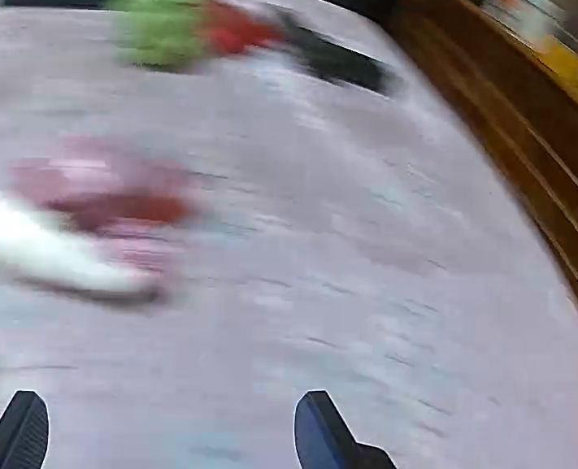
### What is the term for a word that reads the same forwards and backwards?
A palindrome.

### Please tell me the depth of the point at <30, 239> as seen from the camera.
17.9 centimetres

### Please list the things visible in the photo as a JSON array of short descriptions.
["pale patterned surface", "blurred pink and white items", "blurred green item", "blurred red item", "blurred black item", "brown wooden edge", "dark gripper fingers"]

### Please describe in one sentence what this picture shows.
The picture is a motion-blurred view of a pale patterned surface bearing several indistinct colourful items, with a brown wooden edge to the right and two dark gripper fingertips at the bottom.

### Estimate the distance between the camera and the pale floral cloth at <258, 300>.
24.4 centimetres

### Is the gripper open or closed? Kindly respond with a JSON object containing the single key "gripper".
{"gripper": "open"}

